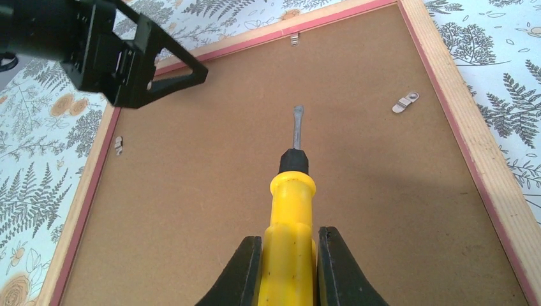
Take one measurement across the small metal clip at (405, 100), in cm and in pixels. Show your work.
True span ≈ 2.3 cm
Endpoints: (393, 111), (416, 92)
Span in the image = √((416 − 393)² + (111 − 92)²) = 30 px
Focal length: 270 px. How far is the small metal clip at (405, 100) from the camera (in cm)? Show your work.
Depth = focal length × true span / span in the image = 270 × 2.3 / 30 = 20.7 cm
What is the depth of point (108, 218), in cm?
24.8
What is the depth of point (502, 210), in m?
0.147
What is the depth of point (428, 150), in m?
0.182
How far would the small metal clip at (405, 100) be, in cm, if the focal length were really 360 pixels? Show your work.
Depth = focal length × true span / span in the image = 360 × 2.3 / 30 = 27.6 cm
